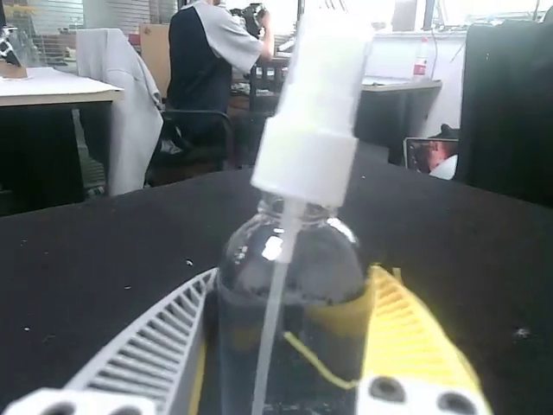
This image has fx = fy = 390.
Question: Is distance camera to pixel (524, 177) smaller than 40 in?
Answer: Yes.

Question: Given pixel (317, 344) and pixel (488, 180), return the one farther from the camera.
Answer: pixel (488, 180)

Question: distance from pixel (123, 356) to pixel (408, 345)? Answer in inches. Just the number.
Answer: 2.5

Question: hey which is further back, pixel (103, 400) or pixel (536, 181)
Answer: pixel (536, 181)

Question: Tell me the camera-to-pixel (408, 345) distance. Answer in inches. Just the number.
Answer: 3.6

